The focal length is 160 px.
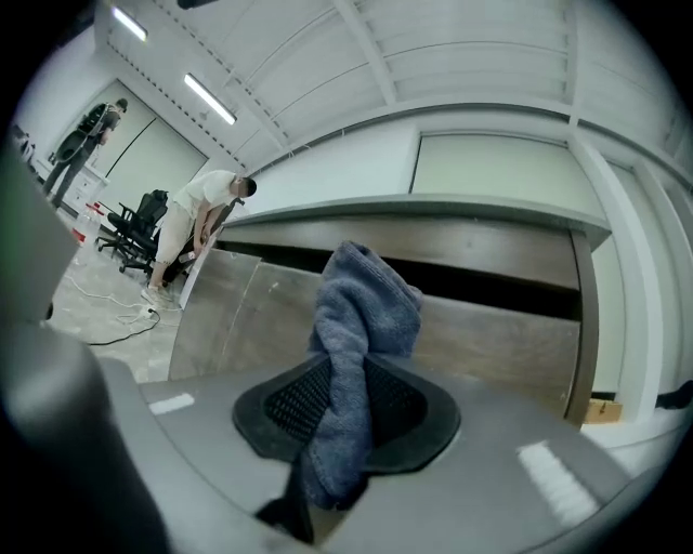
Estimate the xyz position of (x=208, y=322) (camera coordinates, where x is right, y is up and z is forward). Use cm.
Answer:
(-29.0, -9.9, 25.6)

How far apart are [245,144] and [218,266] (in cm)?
352.9

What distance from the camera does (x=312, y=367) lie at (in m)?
0.08

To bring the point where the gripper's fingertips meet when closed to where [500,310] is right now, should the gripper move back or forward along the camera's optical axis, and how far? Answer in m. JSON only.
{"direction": "back", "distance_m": 0.024}

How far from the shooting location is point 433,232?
0.13 metres

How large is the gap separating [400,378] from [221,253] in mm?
478

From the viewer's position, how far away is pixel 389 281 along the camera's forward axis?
104 mm

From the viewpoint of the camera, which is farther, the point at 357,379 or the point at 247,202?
the point at 247,202

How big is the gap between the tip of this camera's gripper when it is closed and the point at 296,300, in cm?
8.4

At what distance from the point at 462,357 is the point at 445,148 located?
1.69m

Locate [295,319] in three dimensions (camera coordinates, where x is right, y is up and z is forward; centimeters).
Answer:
(-5.8, -4.7, 15.6)

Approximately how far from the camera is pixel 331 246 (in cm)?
17.1

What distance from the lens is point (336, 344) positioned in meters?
0.10

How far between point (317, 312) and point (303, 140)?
8.829 feet

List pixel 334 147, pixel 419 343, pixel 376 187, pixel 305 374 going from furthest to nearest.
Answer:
1. pixel 334 147
2. pixel 376 187
3. pixel 419 343
4. pixel 305 374

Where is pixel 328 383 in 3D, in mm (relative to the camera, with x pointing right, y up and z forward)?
(-15, -71, 92)

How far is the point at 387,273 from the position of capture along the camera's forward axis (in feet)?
0.35

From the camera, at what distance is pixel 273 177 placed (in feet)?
6.91

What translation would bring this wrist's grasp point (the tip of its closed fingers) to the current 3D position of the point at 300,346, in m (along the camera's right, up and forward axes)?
(-0.042, -0.015, 0.033)

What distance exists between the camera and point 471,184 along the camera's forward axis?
883 mm

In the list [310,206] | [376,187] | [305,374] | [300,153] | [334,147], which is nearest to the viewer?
[305,374]

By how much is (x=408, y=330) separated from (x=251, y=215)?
1.214ft

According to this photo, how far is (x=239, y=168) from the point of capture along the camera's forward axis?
2.83 metres

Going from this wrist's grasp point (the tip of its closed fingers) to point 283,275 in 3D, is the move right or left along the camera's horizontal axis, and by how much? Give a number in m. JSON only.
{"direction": "left", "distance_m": 0.080}

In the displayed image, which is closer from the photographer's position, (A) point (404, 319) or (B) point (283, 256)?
(A) point (404, 319)

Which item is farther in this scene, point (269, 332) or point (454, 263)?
point (269, 332)

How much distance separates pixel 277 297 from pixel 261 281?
0.171ft
